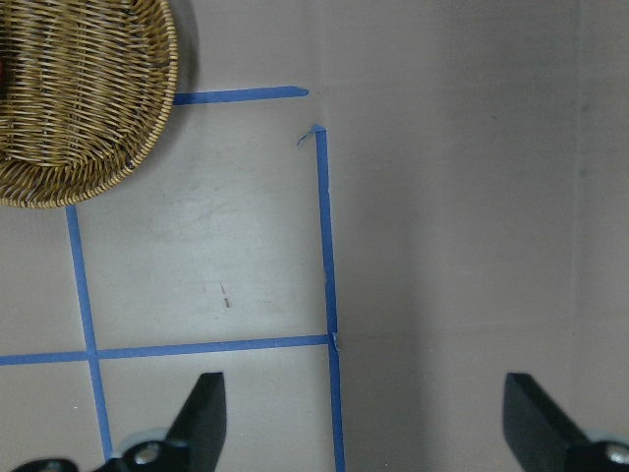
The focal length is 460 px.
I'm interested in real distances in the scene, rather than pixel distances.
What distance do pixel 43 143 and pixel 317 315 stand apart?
296mm

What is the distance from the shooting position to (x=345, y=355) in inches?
18.16

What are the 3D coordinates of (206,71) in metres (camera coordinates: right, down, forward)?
(-0.103, -0.145, 0.407)

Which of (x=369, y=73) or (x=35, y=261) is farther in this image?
(x=35, y=261)

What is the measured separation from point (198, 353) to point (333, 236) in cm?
17.9

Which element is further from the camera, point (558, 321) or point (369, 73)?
point (558, 321)

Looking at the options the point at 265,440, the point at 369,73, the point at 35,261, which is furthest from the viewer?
the point at 265,440

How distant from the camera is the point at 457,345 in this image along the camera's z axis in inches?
18.16

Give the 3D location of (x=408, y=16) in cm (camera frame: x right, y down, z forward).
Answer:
(7.5, -19.2, 40.1)

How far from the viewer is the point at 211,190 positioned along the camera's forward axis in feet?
1.40

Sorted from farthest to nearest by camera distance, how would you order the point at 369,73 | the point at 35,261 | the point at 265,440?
the point at 265,440
the point at 35,261
the point at 369,73

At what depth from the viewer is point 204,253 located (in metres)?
0.44

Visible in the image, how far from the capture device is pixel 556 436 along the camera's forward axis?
0.10 m

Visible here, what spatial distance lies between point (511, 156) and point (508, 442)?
34.7 centimetres

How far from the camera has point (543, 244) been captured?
44.2cm

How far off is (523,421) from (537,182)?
0.36 metres

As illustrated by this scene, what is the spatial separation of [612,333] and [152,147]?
1.588 feet

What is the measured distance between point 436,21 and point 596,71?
0.15m

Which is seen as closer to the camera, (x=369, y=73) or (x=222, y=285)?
(x=369, y=73)

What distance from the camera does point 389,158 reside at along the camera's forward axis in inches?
16.72

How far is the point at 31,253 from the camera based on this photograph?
435 mm

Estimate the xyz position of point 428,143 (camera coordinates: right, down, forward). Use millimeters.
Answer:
(97, -85, 423)

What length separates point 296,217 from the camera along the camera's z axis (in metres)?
0.43
